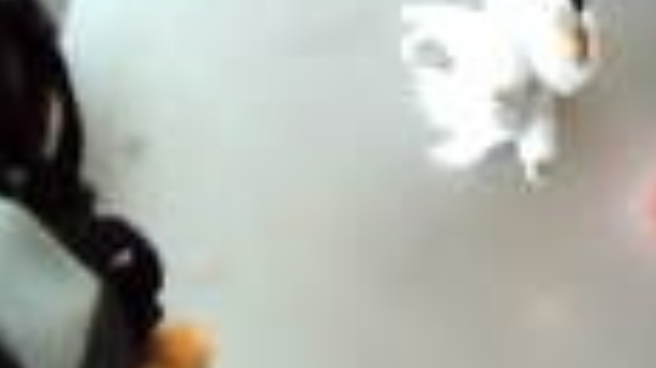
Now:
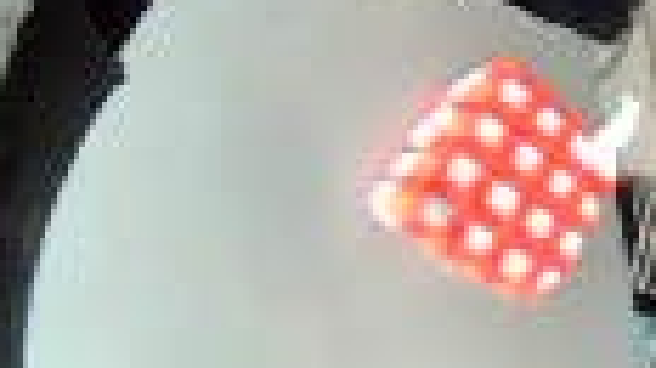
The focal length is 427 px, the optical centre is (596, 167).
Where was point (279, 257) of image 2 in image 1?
[572, 255]
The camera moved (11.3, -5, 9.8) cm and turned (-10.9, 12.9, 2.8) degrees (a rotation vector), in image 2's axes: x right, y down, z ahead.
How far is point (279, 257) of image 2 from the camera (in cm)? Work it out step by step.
Match in image 1: (572, 255)
Lens distortion: too large to triangulate
Depth by eye: about 23.5 cm
